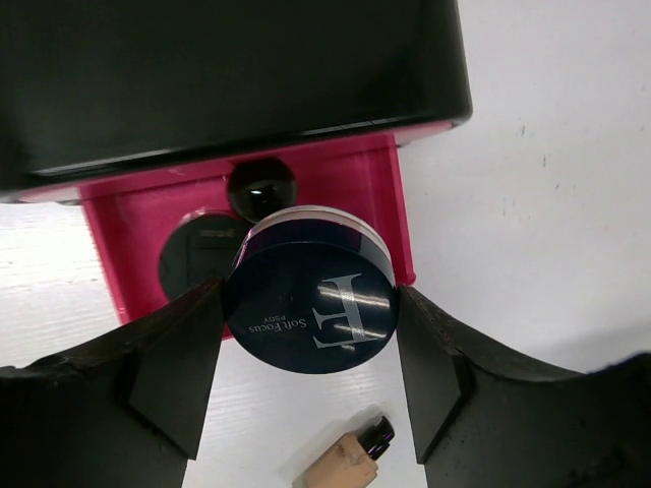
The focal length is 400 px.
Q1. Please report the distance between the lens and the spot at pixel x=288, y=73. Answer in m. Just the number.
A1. 0.138

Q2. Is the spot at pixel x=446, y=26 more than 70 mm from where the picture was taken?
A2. Yes

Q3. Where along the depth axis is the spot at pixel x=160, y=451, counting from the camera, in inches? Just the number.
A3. 3.6

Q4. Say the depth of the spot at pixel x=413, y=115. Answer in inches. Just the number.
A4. 6.0

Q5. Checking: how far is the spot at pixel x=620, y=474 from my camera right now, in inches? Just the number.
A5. 1.6

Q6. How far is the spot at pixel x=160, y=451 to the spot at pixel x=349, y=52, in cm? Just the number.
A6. 13.6

